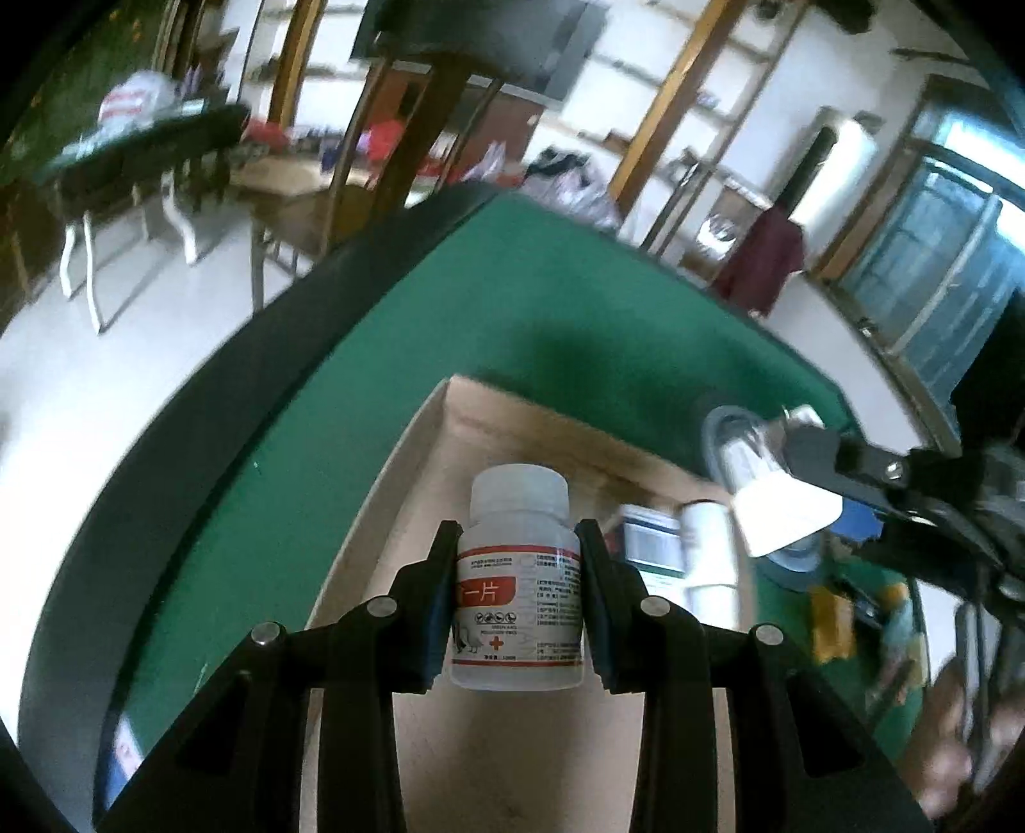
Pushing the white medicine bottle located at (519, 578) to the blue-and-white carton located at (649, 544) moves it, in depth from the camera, farther
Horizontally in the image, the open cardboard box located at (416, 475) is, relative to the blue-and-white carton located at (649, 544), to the left.
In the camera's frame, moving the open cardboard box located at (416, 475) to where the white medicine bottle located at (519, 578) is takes 0.047 meters right, 0.015 meters down and 0.089 meters back.
